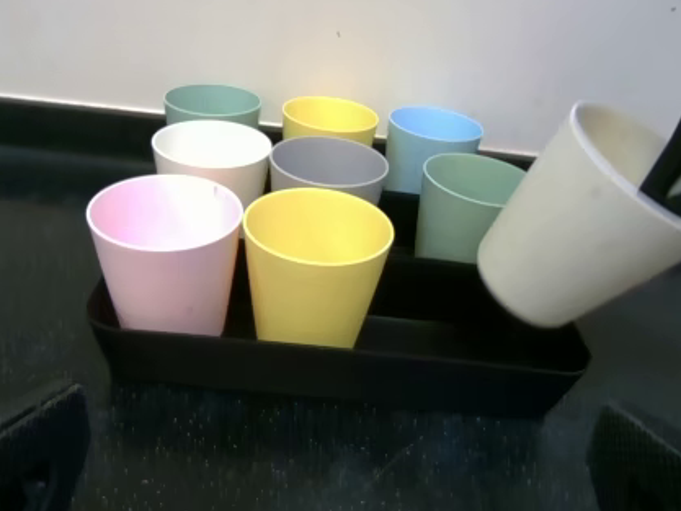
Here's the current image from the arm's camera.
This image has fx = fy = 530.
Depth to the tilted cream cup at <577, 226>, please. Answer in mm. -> 217 mm.
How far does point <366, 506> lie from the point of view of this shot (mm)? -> 237 mm.
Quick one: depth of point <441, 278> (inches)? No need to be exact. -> 13 in.
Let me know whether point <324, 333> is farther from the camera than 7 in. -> Yes.
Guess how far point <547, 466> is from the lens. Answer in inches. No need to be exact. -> 11 in.
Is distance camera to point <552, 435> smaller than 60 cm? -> Yes.
